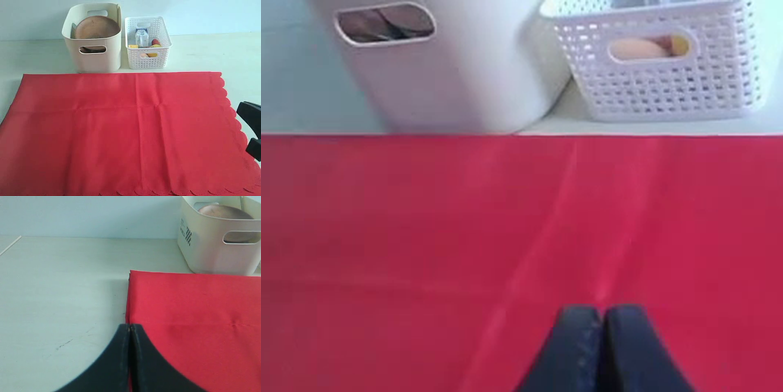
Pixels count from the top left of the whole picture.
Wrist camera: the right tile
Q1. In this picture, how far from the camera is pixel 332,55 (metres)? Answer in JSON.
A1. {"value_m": 0.763}

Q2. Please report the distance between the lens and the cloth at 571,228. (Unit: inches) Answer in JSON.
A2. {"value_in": 16.6}

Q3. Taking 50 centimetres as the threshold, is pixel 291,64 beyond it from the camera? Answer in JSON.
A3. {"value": true}

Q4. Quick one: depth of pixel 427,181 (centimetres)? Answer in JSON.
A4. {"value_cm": 50.1}

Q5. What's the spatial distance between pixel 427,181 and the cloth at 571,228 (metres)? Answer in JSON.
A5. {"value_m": 0.125}

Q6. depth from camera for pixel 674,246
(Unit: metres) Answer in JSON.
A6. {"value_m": 0.383}

